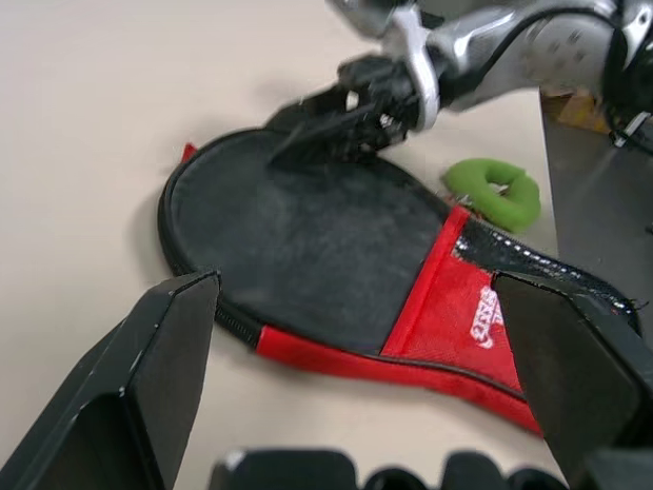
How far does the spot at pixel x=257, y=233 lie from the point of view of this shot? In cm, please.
25.1
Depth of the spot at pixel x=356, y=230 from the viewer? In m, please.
0.275
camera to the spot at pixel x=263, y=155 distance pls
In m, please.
0.296
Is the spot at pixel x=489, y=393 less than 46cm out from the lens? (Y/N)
Y
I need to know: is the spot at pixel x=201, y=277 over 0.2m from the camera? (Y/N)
N
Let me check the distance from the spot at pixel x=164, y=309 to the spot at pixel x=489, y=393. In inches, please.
7.6
